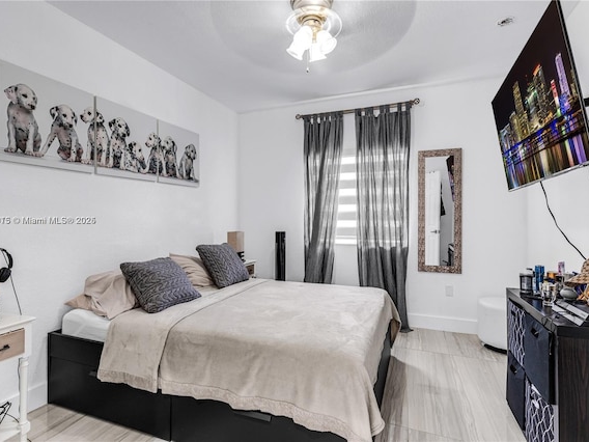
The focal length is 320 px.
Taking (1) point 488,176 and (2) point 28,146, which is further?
(1) point 488,176

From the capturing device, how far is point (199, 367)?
179cm

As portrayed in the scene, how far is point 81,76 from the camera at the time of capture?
8.18ft

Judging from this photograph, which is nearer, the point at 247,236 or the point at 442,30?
the point at 442,30

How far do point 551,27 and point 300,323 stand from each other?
1.94m

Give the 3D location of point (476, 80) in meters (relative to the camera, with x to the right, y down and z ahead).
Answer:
(2.01, -1.55, 3.56)

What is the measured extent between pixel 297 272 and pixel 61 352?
2699 mm

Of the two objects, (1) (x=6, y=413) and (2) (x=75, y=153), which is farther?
(2) (x=75, y=153)

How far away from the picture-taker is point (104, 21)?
247 centimetres

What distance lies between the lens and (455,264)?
144 inches

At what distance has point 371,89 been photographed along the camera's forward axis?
12.5ft

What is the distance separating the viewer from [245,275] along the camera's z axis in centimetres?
332

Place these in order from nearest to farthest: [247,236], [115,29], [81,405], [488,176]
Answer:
[81,405] → [115,29] → [488,176] → [247,236]

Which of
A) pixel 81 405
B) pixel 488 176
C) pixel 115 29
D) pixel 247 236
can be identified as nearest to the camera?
pixel 81 405

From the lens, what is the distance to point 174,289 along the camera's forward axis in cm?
239

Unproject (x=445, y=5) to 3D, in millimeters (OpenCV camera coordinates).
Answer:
(1076, -1534, 2295)

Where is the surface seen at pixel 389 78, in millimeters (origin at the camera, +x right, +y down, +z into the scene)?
(1033, -1552, 3504)

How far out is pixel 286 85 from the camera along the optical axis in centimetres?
367

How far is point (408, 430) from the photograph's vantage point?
6.41 feet

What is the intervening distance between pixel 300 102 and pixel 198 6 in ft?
6.76

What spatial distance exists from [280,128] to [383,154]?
1473 millimetres

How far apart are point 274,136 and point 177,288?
2737 millimetres

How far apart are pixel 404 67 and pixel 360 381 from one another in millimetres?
3023
